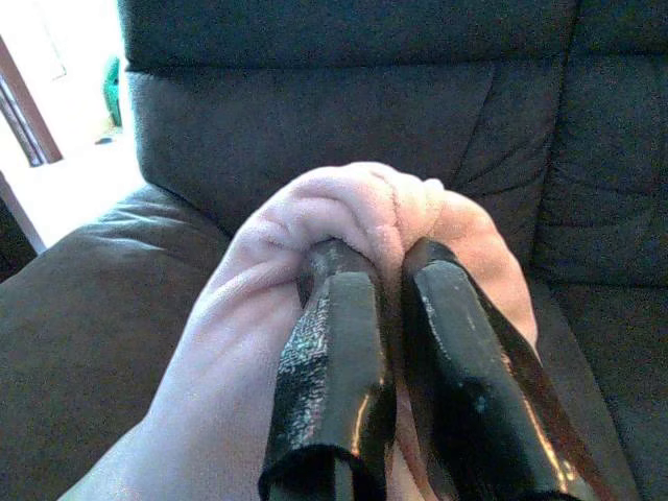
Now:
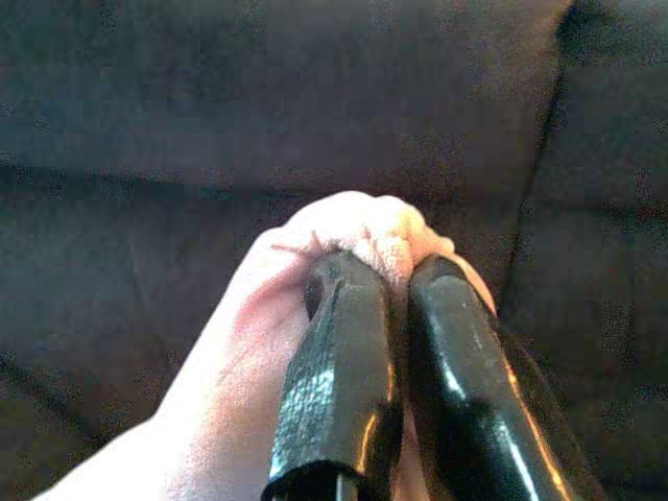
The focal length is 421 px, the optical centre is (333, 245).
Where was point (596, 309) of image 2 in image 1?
[635, 133]
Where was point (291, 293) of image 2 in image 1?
moved
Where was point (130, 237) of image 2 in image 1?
[283, 101]
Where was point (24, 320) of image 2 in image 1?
[213, 166]
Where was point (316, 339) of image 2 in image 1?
on the gripper
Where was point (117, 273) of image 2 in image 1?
[274, 128]
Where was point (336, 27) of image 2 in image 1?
out of view
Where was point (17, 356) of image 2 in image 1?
[206, 195]
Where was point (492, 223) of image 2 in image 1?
[545, 71]
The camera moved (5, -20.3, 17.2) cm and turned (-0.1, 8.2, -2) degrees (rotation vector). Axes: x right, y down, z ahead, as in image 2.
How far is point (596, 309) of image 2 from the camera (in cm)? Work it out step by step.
In image 1: (635, 133)
Lens distortion: small
Corrected for the turn = (635, 133) rotated by (0.1, -8.2, 2) degrees = (555, 150)
Disparity in y = 150 - 309 = -159 px
Pixels from centre = 150 - 245 = -95 px
Depth = (focal length * move down - pixels from centre * move ahead) / disparity = (421 * (-20.3) - (-95) * 17.2) / (-159) = (-8546.3 - (-1634)) / (-159) = -6912.3 / (-159) = 43.5 cm
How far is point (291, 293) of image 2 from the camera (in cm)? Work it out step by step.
In image 1: it moved, so can't triangulate
Estimated depth ~ 10.2 cm
